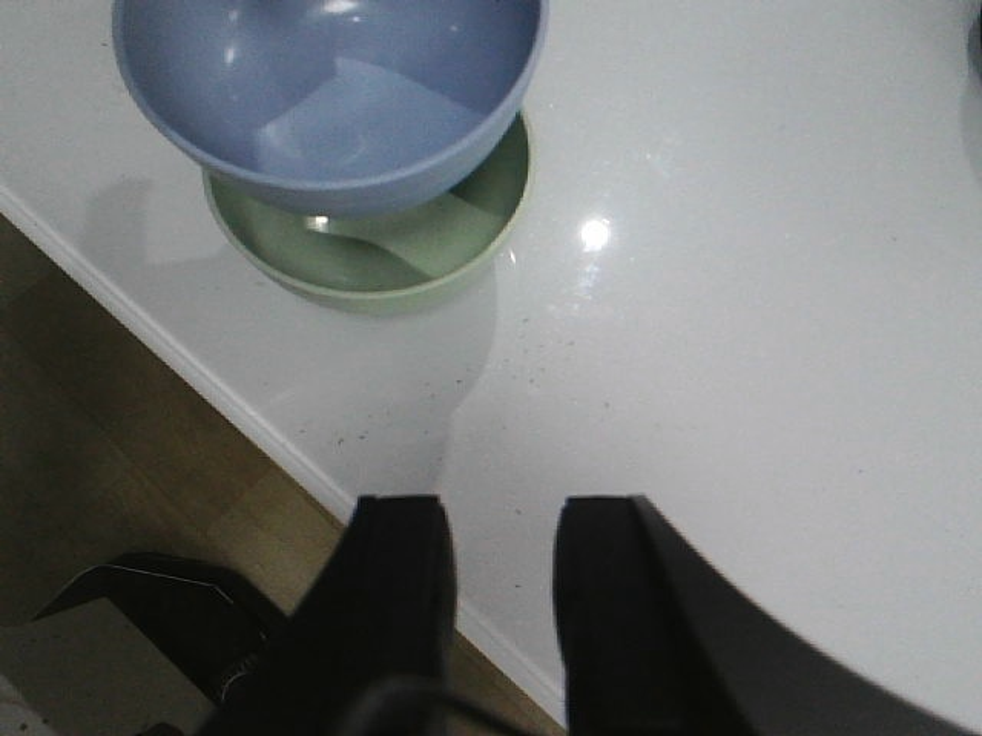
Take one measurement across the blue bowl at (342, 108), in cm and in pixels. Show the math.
Real size ~ 11.7 cm
Edge pixels: (140, 108), (517, 108)
Apparent size = 517 - 140 = 377 px
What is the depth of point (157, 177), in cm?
36.9
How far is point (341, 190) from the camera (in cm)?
22.5
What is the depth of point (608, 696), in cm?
7.4
